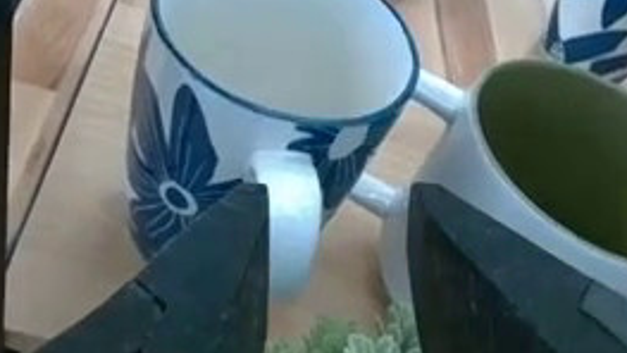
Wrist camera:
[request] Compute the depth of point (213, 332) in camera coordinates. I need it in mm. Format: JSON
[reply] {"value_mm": 66}
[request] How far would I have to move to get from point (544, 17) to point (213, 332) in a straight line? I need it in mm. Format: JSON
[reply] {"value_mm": 581}
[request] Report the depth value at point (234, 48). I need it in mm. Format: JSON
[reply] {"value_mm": 251}
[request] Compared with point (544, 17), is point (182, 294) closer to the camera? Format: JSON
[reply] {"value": true}
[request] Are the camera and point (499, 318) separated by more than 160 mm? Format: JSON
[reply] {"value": false}
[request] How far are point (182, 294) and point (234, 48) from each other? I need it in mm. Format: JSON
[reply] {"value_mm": 186}
